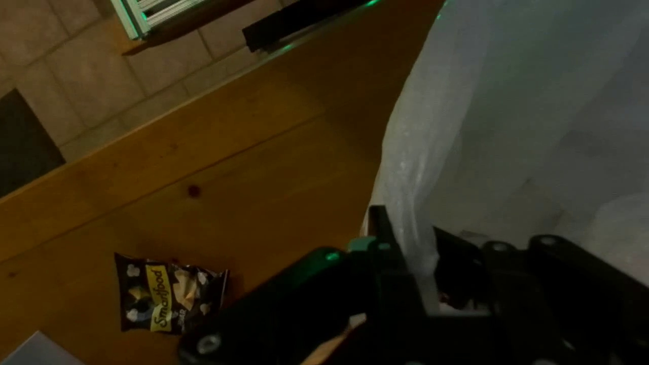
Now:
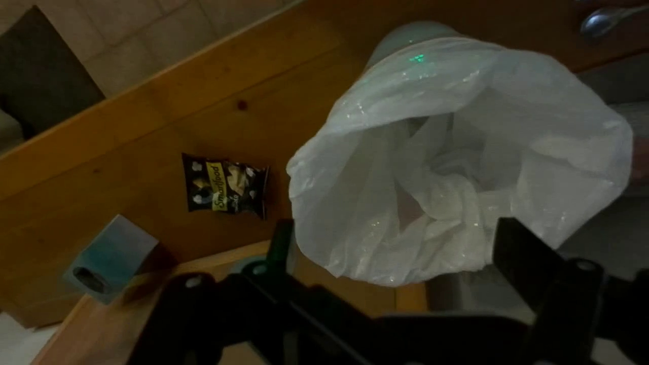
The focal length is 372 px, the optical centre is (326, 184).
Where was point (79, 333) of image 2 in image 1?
out of view
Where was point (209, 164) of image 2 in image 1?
[149, 268]
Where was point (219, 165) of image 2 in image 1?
[163, 268]
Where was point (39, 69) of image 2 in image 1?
[11, 153]
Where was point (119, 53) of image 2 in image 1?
[97, 136]
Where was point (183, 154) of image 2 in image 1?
[116, 255]
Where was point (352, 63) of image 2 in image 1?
[332, 137]
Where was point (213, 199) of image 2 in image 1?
[152, 315]
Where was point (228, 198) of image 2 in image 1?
[173, 314]
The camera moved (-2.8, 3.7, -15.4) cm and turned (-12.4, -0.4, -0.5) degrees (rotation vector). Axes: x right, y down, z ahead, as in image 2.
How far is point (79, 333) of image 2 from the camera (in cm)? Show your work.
Same point in image 1: out of view, so can't triangulate
Estimated depth: about 85.2 cm
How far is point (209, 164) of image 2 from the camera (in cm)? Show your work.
Same point in image 1: (149, 268)
Lens distortion: small
With the camera's turn undone = (149, 268) rotated by (12.4, 0.4, 0.5) degrees = (156, 184)
Shift in x = 156 - 209 = -53 px
Pixels from centre = 156 - 326 = -170 px
Depth = (focal length * move right - pixels from centre * move ahead) / shift = (372 * (-2.8) - (-170) * (-15.4)) / (-53) = (-1041.6 - 2618) / (-53) = -3659.6 / (-53) = 69.0 cm
